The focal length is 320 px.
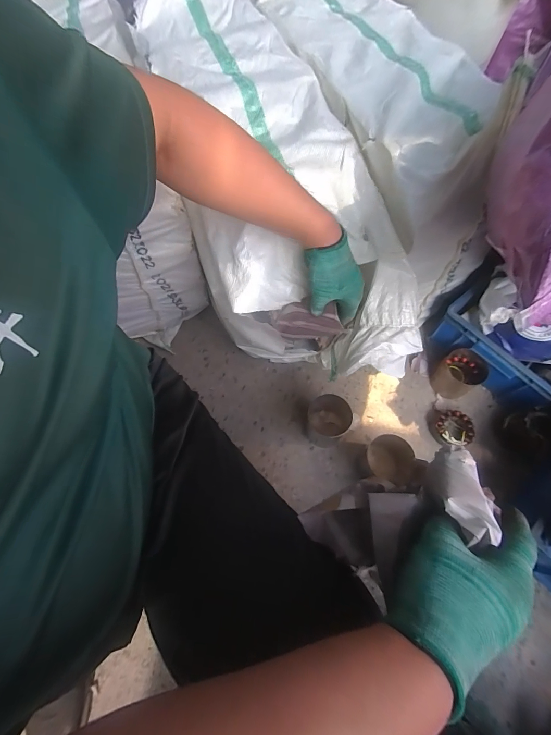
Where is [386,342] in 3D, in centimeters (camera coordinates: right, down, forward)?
(18.8, -4.2, 54.7)

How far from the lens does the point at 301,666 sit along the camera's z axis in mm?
205

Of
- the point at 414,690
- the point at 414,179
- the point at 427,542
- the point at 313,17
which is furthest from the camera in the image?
the point at 313,17

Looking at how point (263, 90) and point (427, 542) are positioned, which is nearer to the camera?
point (427, 542)

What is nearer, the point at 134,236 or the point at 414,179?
the point at 414,179

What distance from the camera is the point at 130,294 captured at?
2.347 ft

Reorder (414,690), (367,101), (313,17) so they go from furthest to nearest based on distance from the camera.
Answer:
(313,17), (367,101), (414,690)

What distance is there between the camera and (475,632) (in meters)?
0.22

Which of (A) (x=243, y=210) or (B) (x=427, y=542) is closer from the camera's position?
(B) (x=427, y=542)

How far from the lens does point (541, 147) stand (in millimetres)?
268

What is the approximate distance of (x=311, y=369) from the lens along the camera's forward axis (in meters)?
0.84

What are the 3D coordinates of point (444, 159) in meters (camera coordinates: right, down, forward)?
(0.251, -0.309, 0.479)

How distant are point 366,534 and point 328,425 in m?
0.45

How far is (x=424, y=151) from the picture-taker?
0.49 meters

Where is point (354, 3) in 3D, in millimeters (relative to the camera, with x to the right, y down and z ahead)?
(163, -748, 663)

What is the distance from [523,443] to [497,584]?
24.32 inches

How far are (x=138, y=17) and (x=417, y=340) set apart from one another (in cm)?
84.2

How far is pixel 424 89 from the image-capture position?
0.55 meters

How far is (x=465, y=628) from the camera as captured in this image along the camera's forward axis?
21.5 cm

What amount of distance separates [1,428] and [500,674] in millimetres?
883

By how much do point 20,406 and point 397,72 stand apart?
29.23 inches

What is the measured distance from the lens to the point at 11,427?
0.18m

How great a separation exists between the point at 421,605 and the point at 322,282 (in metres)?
0.38
